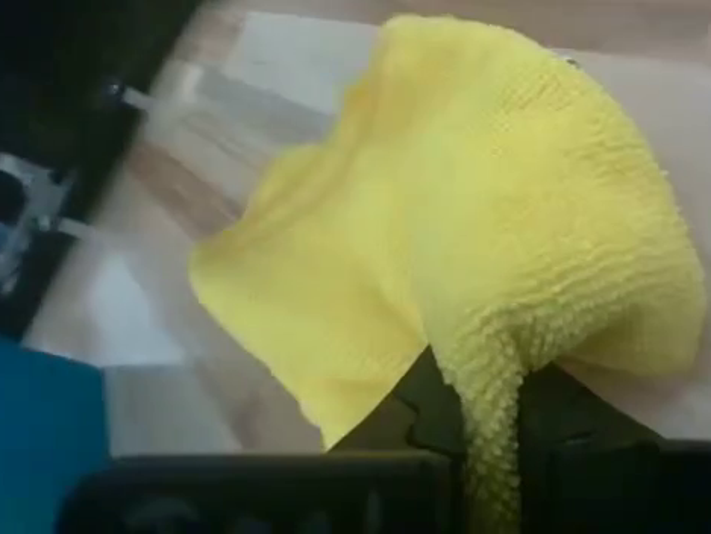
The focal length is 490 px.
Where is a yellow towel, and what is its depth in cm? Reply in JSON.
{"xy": [469, 229], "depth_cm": 9.2}
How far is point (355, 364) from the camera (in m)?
0.137
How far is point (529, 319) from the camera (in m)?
0.082
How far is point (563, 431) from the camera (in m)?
0.062
